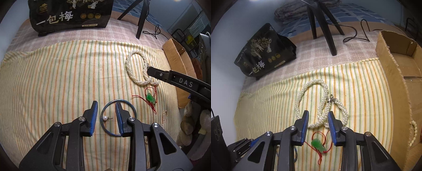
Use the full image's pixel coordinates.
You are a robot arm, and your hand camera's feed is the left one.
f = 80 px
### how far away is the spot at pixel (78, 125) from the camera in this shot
~6.5 cm

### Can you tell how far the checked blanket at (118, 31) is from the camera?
~22.2 cm

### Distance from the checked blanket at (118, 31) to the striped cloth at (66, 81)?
~21.6 cm

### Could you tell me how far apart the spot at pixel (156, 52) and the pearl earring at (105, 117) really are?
~26.4 cm

